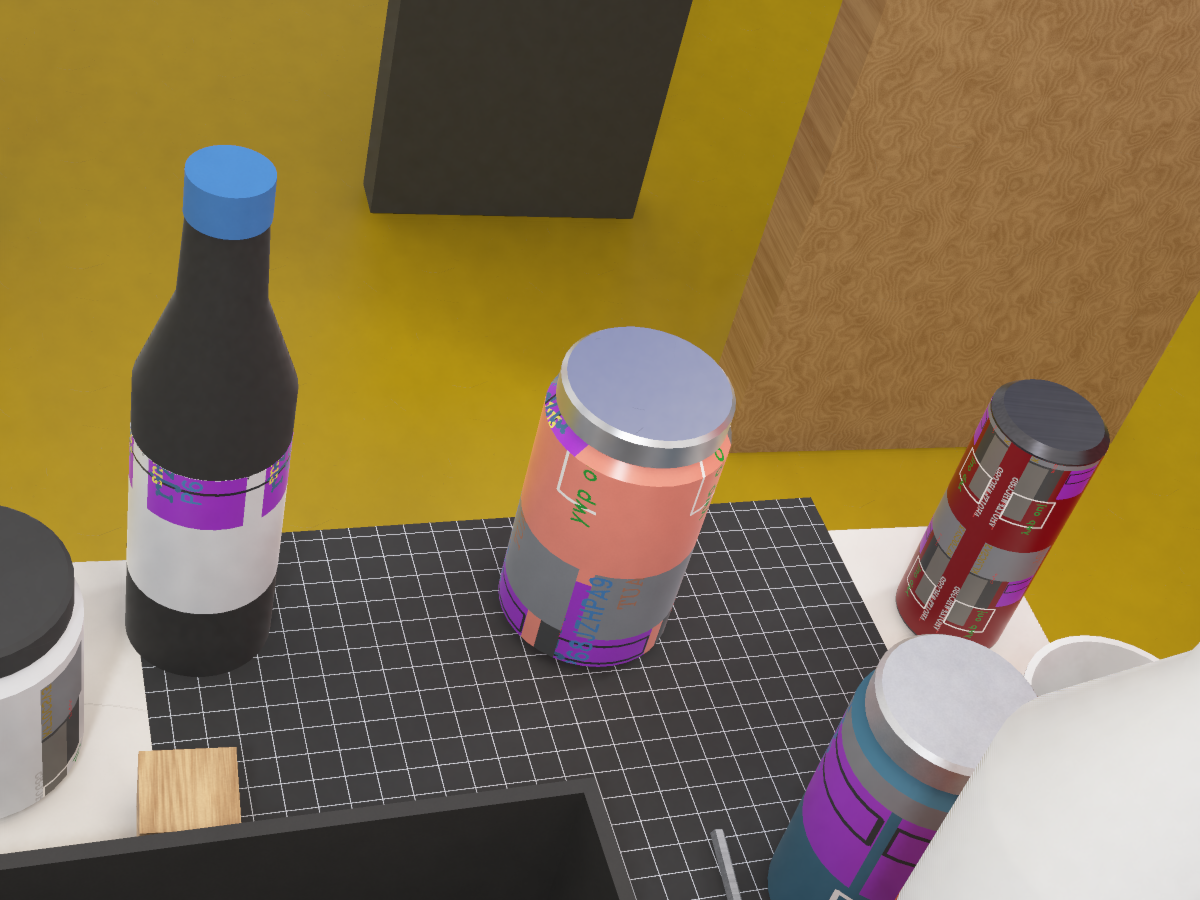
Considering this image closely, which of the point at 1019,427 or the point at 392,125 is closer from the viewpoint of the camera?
the point at 1019,427

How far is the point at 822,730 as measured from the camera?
737mm

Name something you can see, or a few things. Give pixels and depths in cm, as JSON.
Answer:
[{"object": "bottle", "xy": [211, 433], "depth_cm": 59.5}]

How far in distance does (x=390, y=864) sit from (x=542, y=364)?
165.0 cm

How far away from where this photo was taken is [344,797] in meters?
0.661

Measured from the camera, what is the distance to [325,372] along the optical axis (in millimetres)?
2121

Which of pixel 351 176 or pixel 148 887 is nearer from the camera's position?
pixel 148 887

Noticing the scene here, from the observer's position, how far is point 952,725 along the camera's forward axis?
0.575 metres

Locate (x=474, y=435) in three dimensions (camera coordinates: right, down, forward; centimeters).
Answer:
(-15.7, -1.8, 209.5)

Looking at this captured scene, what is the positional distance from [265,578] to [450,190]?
1766 mm

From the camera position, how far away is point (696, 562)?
0.796 metres

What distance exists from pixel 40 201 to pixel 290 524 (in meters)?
0.661

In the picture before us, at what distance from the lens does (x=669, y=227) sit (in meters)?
2.512

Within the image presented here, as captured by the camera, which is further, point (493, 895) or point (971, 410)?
point (971, 410)

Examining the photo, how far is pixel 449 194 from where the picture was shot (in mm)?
2387

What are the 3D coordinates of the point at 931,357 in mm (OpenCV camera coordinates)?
(422, -118, 2131)

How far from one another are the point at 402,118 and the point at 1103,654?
1.770 meters

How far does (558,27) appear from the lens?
2.236 metres
